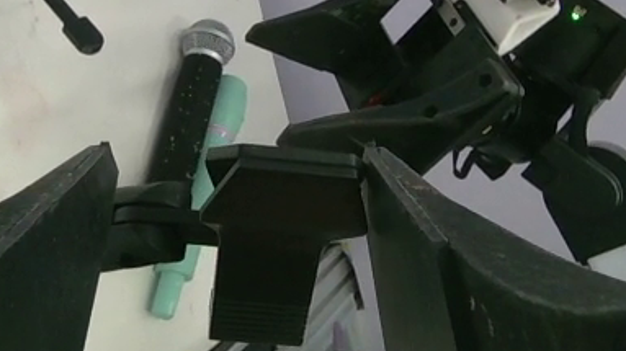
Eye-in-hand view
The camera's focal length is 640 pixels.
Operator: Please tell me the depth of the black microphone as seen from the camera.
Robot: 605 millimetres
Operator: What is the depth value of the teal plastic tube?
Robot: 609 millimetres
